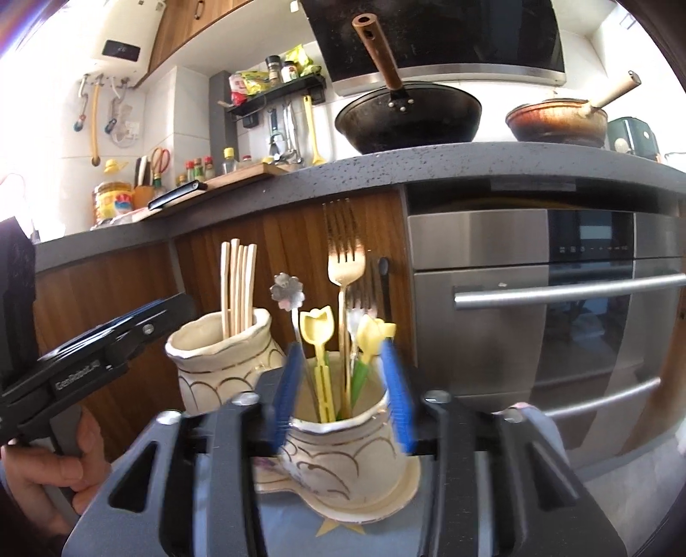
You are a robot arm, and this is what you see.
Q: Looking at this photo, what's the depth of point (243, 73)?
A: Looks like 0.748 meters.
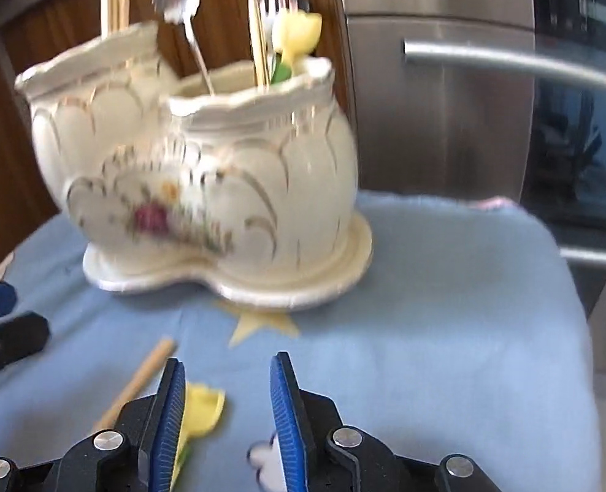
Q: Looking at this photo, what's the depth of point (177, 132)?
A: Looks like 0.148 meters.
